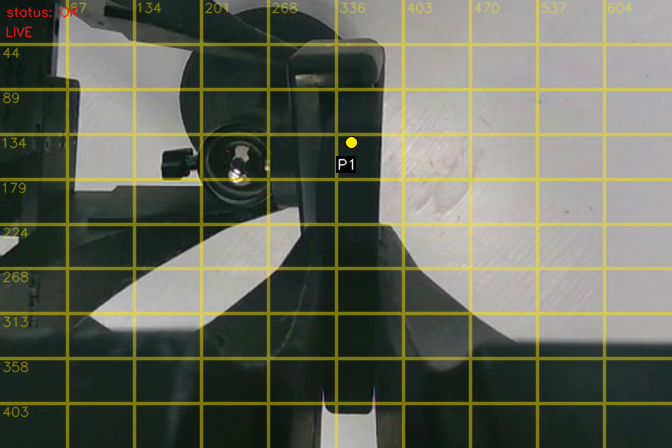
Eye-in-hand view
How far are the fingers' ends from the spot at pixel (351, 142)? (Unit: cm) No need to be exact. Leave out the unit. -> 4
